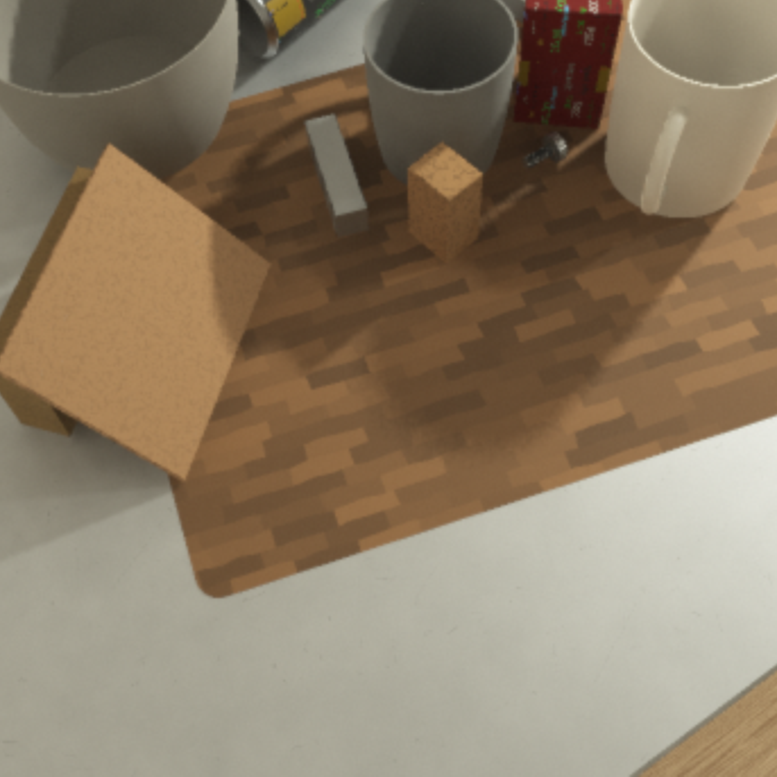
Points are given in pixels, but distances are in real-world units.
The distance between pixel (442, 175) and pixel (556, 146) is 104 mm.
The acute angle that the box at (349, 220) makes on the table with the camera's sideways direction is 74 degrees.
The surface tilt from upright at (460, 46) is 4 degrees.
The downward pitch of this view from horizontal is 62 degrees.
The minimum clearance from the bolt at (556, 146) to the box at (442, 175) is 55 mm.
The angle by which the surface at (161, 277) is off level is 46 degrees.
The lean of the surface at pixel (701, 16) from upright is 1 degree.
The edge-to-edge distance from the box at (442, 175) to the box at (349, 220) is 25 mm.
